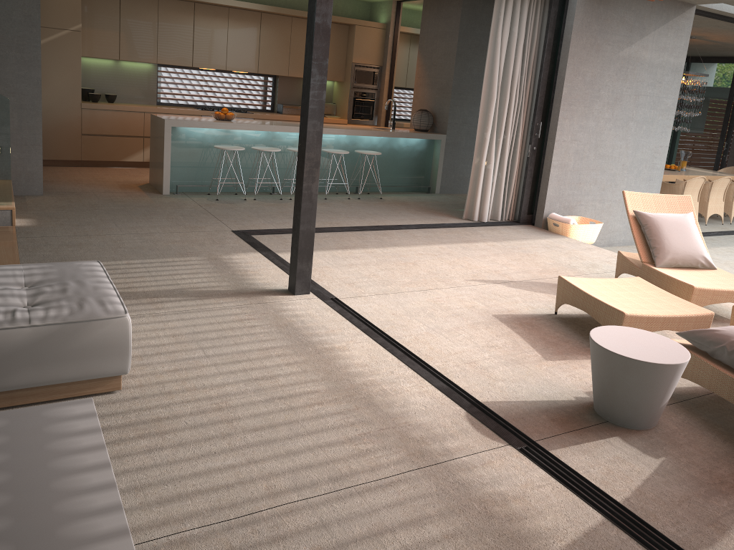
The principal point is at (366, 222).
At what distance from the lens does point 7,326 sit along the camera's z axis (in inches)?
104

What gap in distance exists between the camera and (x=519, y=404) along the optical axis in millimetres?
3275

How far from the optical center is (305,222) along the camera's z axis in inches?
175

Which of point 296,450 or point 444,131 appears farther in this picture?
point 444,131

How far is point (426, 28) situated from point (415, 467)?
27.4ft

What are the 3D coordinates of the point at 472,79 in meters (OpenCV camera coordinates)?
(1.59, -2.13, 9.50)

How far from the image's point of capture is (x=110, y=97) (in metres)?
9.32

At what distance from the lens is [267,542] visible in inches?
83.0

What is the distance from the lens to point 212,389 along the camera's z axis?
3.08 meters

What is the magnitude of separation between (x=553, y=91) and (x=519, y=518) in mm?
6194

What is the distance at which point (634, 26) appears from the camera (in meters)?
7.87

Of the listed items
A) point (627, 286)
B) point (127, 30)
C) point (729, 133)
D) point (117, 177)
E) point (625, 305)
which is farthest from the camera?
point (729, 133)

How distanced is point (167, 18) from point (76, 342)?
761 centimetres

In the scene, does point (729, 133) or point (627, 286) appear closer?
point (627, 286)

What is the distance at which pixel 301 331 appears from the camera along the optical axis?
3901mm

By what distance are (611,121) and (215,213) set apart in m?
5.04

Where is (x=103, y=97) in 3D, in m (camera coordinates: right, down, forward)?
(-3.95, -1.86, 9.49)

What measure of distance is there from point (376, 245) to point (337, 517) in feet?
13.4

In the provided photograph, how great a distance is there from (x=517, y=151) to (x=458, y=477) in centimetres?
581

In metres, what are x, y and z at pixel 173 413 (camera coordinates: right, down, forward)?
(-0.87, 0.86, 2.84)

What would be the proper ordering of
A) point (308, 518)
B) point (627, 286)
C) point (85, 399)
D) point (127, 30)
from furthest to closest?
point (127, 30) > point (627, 286) > point (85, 399) > point (308, 518)

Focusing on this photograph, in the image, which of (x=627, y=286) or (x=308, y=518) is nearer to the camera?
(x=308, y=518)

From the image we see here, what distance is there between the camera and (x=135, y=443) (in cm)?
259
